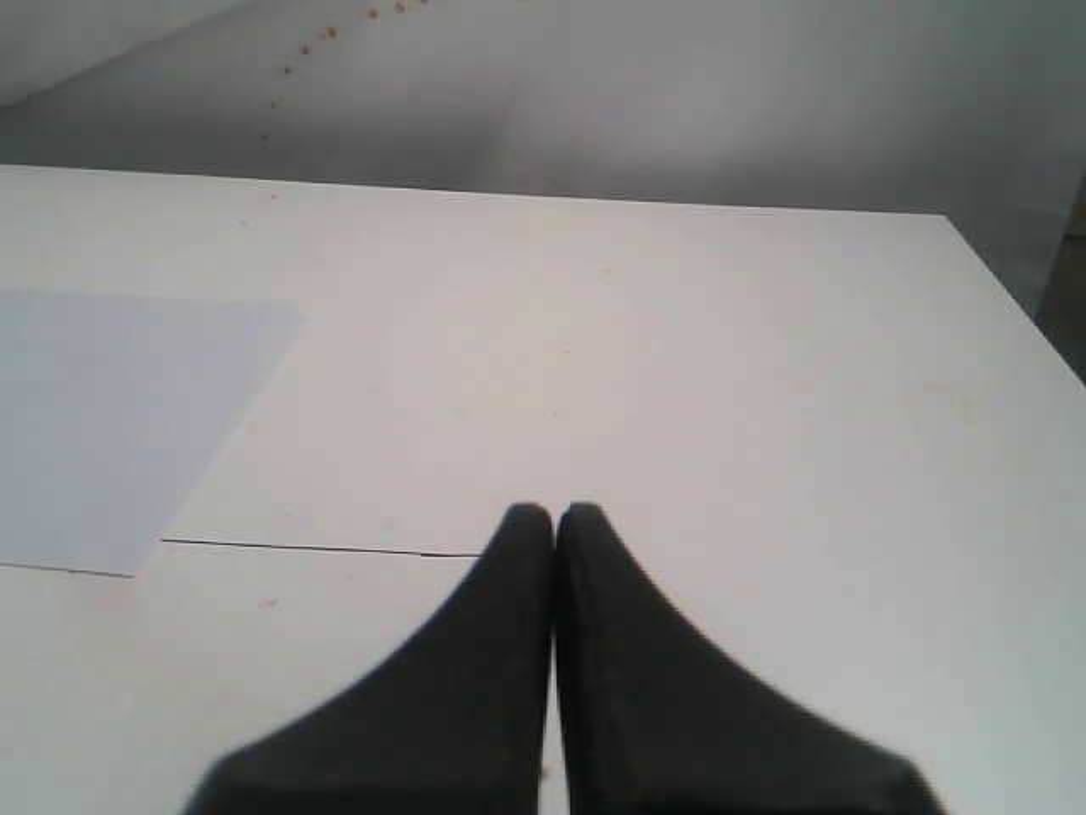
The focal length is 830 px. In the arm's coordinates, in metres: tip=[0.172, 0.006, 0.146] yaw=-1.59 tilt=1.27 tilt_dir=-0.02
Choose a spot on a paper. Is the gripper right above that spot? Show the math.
Paper: pixel (126, 391)
Going straight down, the gripper lands: below the picture
Gap right in the picture ≈ -0.208 m
Gap up in the picture ≈ 0.266 m
Picture right, in the arm's axes = (cos(yaw), sin(yaw)) = (cos(-1.59), sin(-1.59)) = (-0.019, -1.000)
Picture up, in the arm's axes = (-sin(yaw), cos(yaw)) = (1.000, -0.019)
Move = gap right * picture right + gap up * picture up = -0.208 * (-0.019, -1.000) + 0.266 * (1.000, -0.019) = (0.270, 0.203) m
Goal = tip + move = (0.172, 0.006) + (0.270, 0.203) = (0.442, 0.209) m
Distance to move = sqrt(0.270^2 + 0.203^2) = 0.338 m
Lined up (within 0.02 m)? 0.338 >= 0.02, so no
